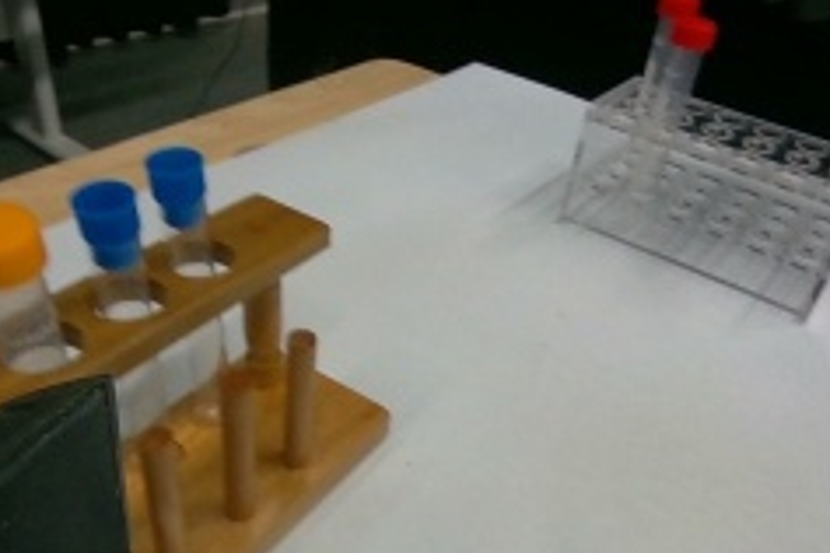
Judging by the image, how wide do you think the blue cap at column 103, row 201 is (m)? Digits only.
0.014
wondering how long the blue cap at column 103, row 201 is
[m] Digits only.
0.022
Tell which is farther away: the blue cap at column 103, row 201 or the wooden tube rack at column 267, row 236.
wooden tube rack
